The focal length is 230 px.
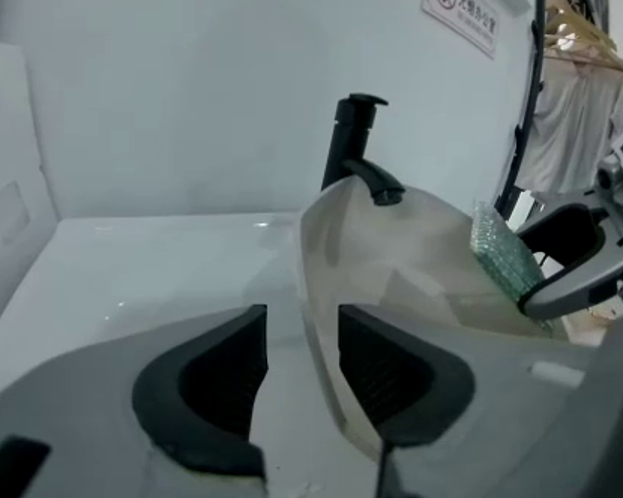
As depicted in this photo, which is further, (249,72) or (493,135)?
(493,135)

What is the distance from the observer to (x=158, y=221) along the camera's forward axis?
0.264 m

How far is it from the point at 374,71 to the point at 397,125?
100 mm

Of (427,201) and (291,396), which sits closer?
(291,396)

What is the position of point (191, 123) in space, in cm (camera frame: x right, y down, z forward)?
(-15.5, -15.4, 23.7)

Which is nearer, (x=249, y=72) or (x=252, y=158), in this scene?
(x=249, y=72)

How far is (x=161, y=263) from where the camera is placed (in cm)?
23.2

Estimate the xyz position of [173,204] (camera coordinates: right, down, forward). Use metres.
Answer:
(-0.200, -0.057, 0.292)

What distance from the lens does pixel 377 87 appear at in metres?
0.285

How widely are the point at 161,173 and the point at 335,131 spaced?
23.7 centimetres

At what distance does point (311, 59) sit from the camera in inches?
9.22

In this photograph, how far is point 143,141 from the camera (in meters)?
0.227

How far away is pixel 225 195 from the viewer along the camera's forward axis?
31.2 centimetres

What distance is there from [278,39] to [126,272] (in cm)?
33.3

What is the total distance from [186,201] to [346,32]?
13.30 inches

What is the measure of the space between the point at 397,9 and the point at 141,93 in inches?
15.52

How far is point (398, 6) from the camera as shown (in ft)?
0.700

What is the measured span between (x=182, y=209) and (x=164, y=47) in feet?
0.722

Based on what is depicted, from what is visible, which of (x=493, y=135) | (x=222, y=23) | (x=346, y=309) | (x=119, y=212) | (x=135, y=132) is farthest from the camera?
(x=493, y=135)

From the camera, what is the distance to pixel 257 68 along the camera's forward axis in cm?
22.2

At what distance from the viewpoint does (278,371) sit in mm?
202

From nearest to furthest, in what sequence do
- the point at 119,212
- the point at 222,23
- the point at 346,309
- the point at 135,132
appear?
the point at 346,309 < the point at 222,23 < the point at 135,132 < the point at 119,212

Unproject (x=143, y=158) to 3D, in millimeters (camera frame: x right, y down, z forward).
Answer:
(-223, -110, 239)
